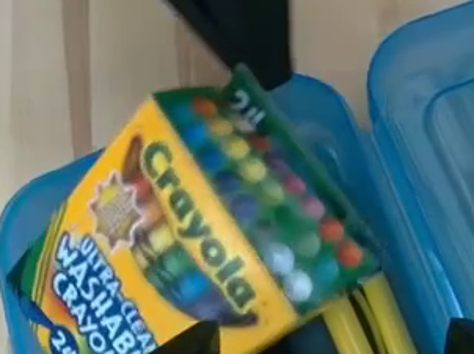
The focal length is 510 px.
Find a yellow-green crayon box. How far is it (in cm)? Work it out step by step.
Position in the image: (121, 265)
Edges: (41, 343), (291, 162)
Apparent size = √((291 − 41)² + (343 − 162)²) = 309 px
Physical size ≈ 9.9 cm
Depth = focal length × physical size / apparent size = 510 × 9.9 / 309 = 16.3 cm
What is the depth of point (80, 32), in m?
0.247
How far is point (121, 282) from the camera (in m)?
0.154
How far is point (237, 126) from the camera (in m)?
0.148
